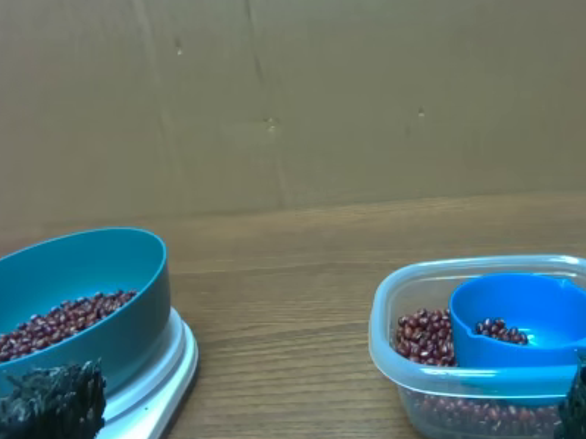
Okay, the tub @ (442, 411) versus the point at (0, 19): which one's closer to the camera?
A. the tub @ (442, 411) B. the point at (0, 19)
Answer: A. the tub @ (442, 411)
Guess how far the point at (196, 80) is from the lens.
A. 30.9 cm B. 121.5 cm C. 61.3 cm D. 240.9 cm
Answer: C. 61.3 cm
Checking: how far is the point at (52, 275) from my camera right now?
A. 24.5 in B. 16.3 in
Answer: B. 16.3 in
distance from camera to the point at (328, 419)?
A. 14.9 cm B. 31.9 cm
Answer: B. 31.9 cm
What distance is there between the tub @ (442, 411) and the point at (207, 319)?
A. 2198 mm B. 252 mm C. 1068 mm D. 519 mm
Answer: B. 252 mm
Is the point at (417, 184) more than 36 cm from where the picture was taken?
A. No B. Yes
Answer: B. Yes
